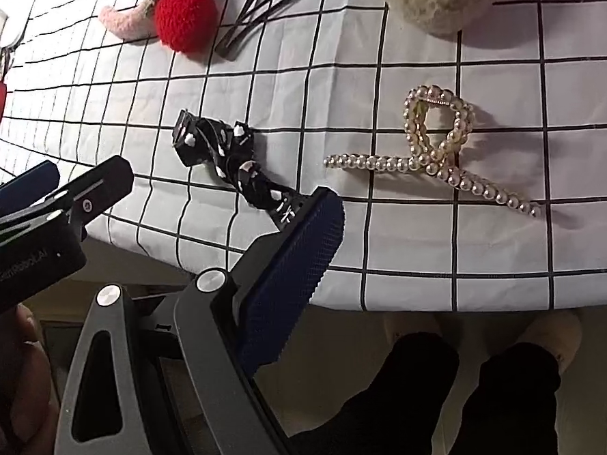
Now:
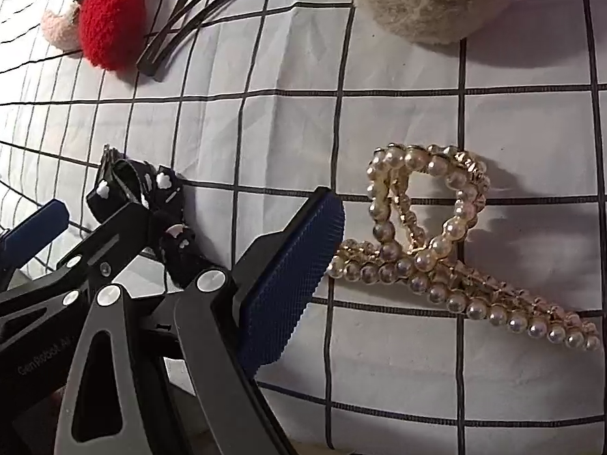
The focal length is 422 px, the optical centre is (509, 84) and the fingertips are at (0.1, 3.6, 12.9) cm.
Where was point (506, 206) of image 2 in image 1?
[485, 133]
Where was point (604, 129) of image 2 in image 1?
[547, 87]
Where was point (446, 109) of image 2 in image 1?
[449, 74]
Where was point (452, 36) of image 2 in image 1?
[453, 29]
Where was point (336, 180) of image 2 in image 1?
[377, 119]
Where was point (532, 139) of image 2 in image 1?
[502, 92]
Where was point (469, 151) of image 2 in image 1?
[463, 99]
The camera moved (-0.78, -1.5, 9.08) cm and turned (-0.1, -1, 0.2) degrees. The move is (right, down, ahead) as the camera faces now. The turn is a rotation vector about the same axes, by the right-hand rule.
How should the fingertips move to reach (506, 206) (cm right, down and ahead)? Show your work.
In image 1: (485, 133)
Lens distortion: small
With the camera's turn undone = (485, 133) rotated by (0.1, 1, -0.2) degrees = (493, 132)
Parallax in y = 132 - 206 = -74 px
Pixels from centre = 132 - 84 = 48 px
Depth = (focal length * move down - pixels from centre * move ahead) / parallax = (422 * (-1.5) - 48 * 9.08) / (-74) = (-633 - 435.84) / (-74) = -1068.84 / (-74) = 14.4 cm
Right of the camera = (x - centre x) * depth / focal length = (506 - 509) * 14.4 / 422 = -0.1 cm
Down from the camera = (y - centre y) * depth / focal length = (206 - 84) * 14.4 / 422 = 4.2 cm
Offset = (right, down, depth) - fingertips = (-0.1, 4.2, 14.4) - (0.1, 3.6, 12.9) = (-0.2, 0.6, 1.5) cm
Between the fingers? maybe
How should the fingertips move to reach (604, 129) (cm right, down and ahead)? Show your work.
In image 1: (547, 87)
Lens distortion: small
With the camera's turn undone = (547, 87) rotated by (0.1, 1, -0.2) degrees = (554, 86)
Parallax in x = 554 - 604 = -50 px
Pixels from centre = 554 - 509 = 45 px
Depth = (focal length * move right - pixels from centre * move ahead) / parallax = (422 * (-0.78) - 45 * 9.08) / (-50) = (-329.16 - 408.6) / (-50) = -737.76 / (-50) = 14.8 cm
Right of the camera = (x - centre x) * depth / focal length = (604 - 509) * 14.8 / 422 = 3.3 cm
Down from the camera = (y - centre y) * depth / focal length = (129 - 84) * 14.8 / 422 = 1.6 cm
Offset = (right, down, depth) - fingertips = (3.3, 1.6, 14.8) - (0.1, 3.6, 12.9) = (3.2, -2.0, 1.9) cm
Between the fingers? no
